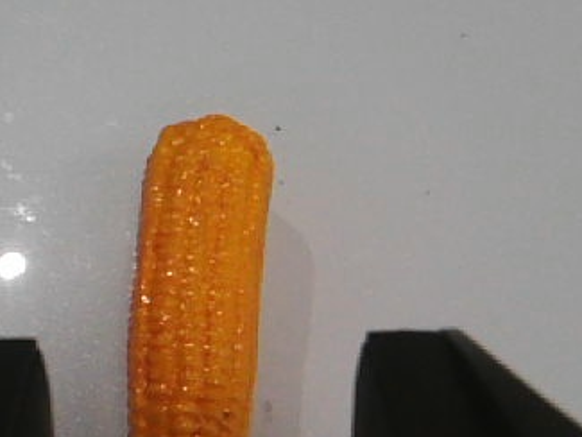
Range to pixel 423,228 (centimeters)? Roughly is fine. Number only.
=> 34
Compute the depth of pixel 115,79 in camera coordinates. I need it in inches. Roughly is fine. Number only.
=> 15
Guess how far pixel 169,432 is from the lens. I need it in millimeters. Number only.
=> 254
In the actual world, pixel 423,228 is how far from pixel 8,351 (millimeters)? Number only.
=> 248
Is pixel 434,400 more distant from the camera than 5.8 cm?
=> yes
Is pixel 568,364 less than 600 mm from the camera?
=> yes
